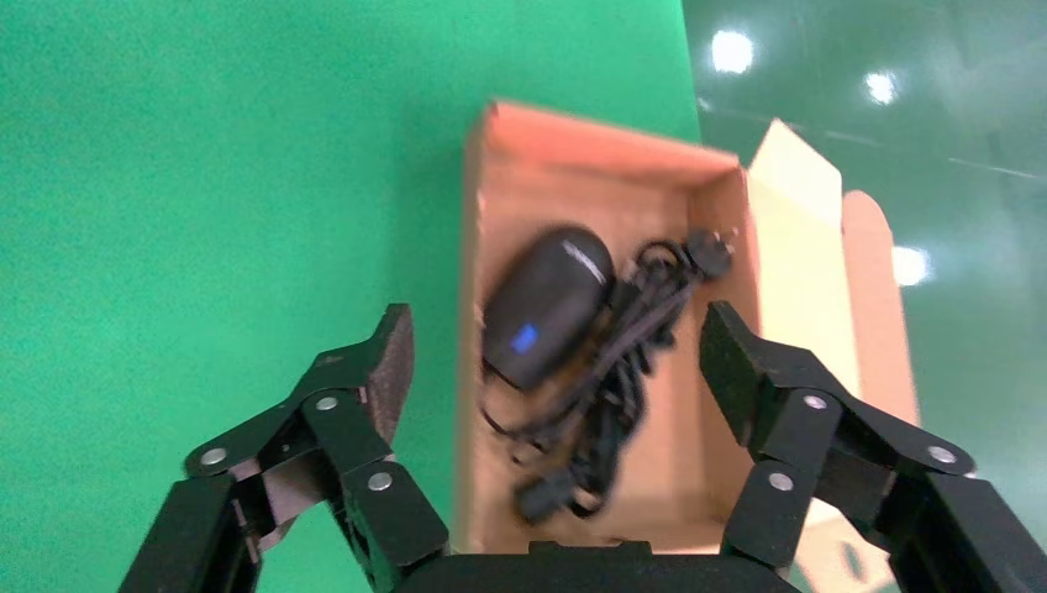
required jaw opening for the black mouse: 6.0cm
the black mouse length estimate: 10.0cm
